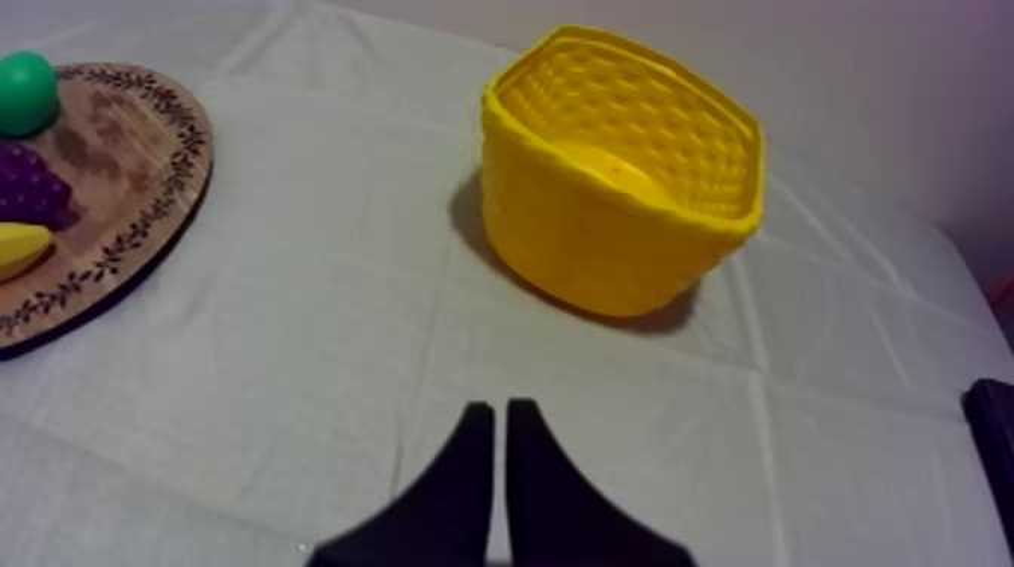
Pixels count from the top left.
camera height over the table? ~262 mm
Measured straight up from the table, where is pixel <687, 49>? ~68 mm
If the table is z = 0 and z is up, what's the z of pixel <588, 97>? ~50 mm
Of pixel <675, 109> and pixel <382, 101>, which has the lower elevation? pixel <382, 101>
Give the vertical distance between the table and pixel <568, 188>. ~90 mm
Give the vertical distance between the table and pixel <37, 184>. ~35 mm
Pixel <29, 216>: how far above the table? ~23 mm
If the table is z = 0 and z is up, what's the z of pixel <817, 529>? ~0 mm
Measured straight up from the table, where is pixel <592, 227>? ~72 mm
